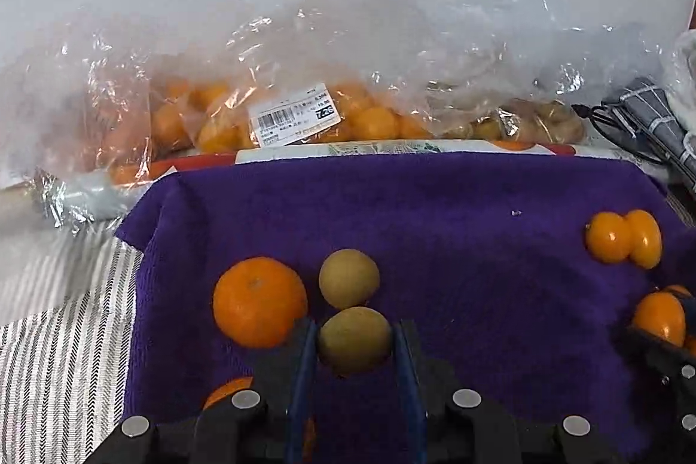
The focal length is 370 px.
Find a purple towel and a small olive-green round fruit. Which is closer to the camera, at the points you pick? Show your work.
Purple towel: at (474, 240), depth ≈ 20.3 cm
Small olive-green round fruit: at (354, 342), depth ≈ 11.0 cm
Depths: 11.0 < 20.3
Closer: small olive-green round fruit
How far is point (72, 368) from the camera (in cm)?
13.6
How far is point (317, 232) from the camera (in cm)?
19.3
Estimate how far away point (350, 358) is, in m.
0.109
